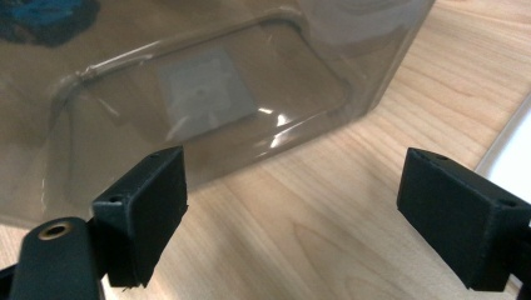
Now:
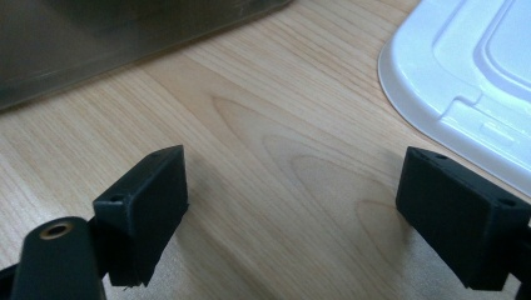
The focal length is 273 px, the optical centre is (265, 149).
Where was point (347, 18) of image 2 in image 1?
[429, 134]
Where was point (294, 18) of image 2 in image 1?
[372, 131]
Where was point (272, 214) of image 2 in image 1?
out of view
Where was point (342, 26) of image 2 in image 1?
[424, 145]
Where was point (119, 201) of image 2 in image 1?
on the gripper
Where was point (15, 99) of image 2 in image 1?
hidden
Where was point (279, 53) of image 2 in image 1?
[359, 174]
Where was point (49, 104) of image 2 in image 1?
hidden
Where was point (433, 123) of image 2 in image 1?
out of view
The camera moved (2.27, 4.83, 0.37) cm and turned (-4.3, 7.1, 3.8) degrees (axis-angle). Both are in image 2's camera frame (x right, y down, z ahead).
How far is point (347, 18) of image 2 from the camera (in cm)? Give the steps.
Match in image 1: (429, 134)
Lens distortion: small
Without the rotation = (429, 134) rotated by (4.3, -7.1, -3.8) degrees = (385, 106)
Disparity in y = 106 - 18 = 88 px
Pixels from centre = 106 - 149 = -43 px
Depth = (focal length * move down - pixels from centre * move ahead) / disparity = (273 * 4.83 - (-43) * 0.37) / 88 = (1318.59 - (-15.91)) / 88 = 1334.5 / 88 = 15.2 cm
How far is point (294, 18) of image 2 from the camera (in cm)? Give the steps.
Match in image 1: (372, 131)
Lens distortion: small
Without the rotation = (372, 131) rotated by (4.3, -7.1, -3.8) degrees = (333, 106)
Disparity in y = 106 - 18 = 88 px
Pixels from centre = 106 - 149 = -43 px
Depth = (focal length * move down - pixels from centre * move ahead) / disparity = (273 * 4.83 - (-43) * 0.37) / 88 = (1318.59 - (-15.91)) / 88 = 1334.5 / 88 = 15.2 cm
